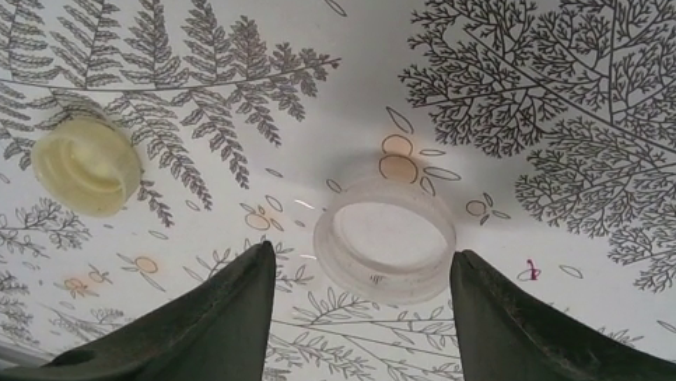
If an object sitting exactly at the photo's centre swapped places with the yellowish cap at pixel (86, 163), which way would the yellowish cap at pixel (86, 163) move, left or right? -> Right.
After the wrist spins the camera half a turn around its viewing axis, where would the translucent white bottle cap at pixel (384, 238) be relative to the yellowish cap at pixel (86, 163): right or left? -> Left.
